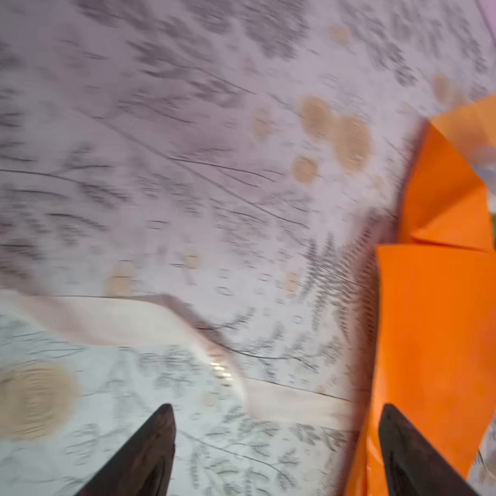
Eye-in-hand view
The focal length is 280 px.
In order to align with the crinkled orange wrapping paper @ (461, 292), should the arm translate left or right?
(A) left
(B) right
B

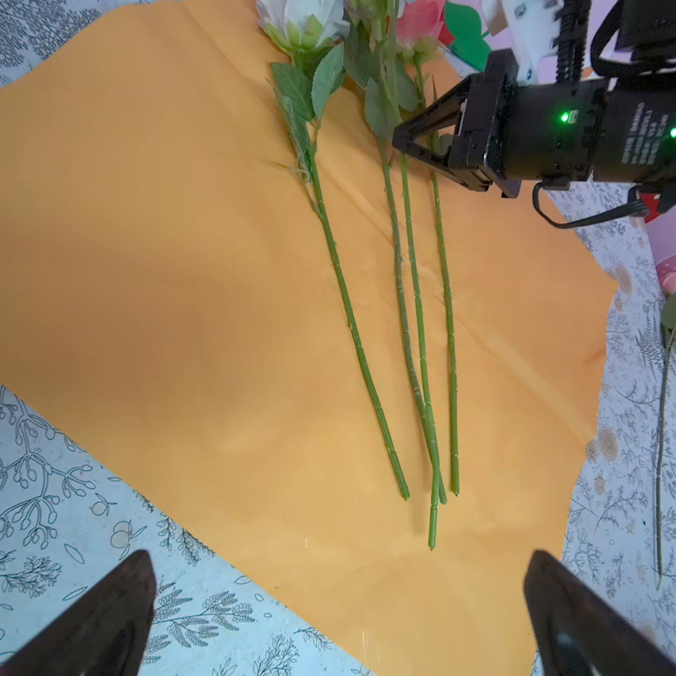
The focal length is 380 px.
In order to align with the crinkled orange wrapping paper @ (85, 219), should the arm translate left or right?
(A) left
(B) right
A

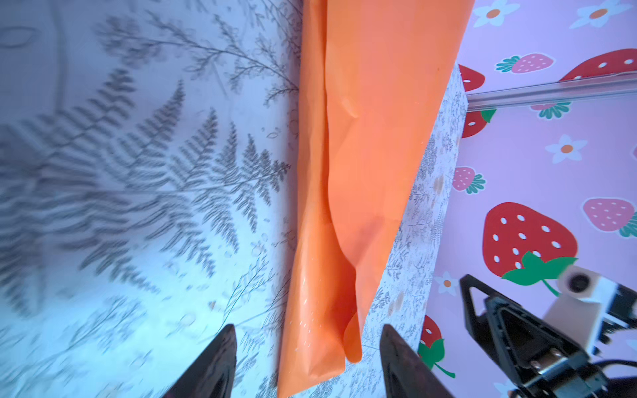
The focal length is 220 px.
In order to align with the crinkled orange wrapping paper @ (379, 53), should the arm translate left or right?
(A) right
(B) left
A

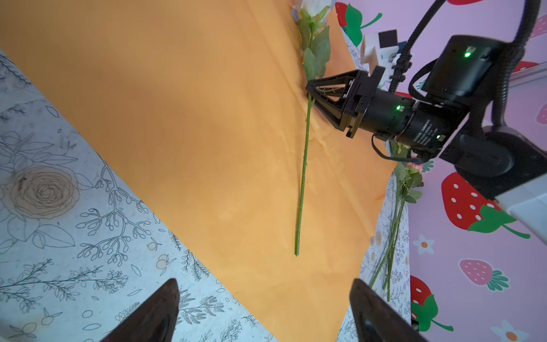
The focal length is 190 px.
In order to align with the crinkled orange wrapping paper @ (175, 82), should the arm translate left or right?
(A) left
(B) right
A

